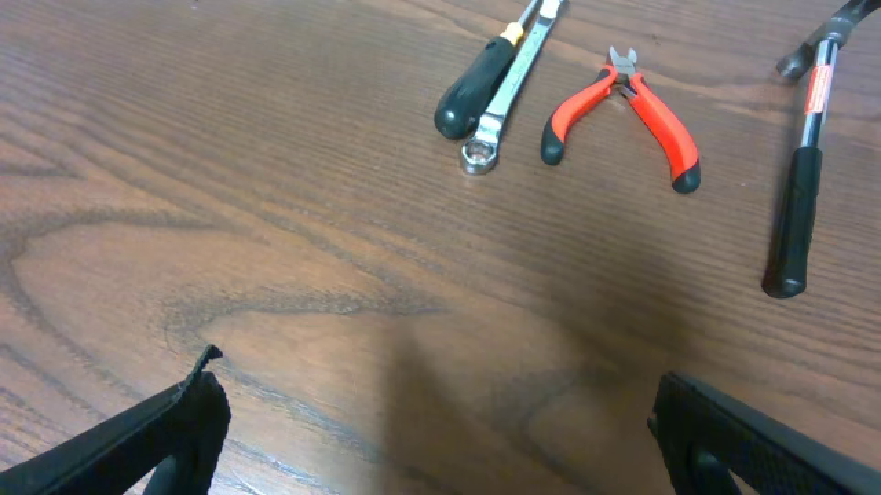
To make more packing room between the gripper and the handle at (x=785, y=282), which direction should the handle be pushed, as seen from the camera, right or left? Right.
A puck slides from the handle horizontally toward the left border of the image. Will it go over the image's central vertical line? Yes.
